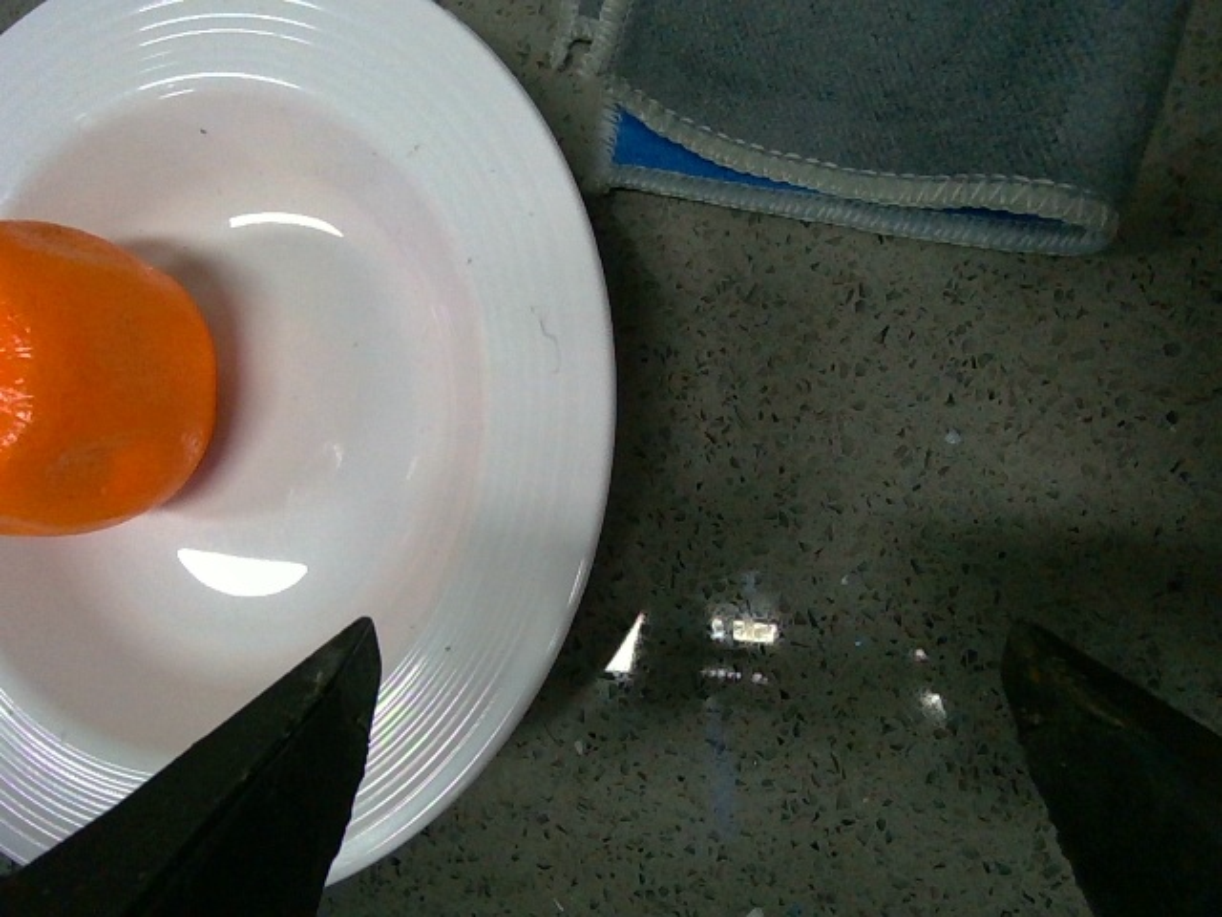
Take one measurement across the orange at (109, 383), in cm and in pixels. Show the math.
Actual size ~ 6.7 cm
Edge pixels: (109, 241), (109, 526)
Size in pixels = 526 - 241 = 285 px
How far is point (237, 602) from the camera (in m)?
0.195
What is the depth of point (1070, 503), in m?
0.155
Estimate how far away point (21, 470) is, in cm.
15.5
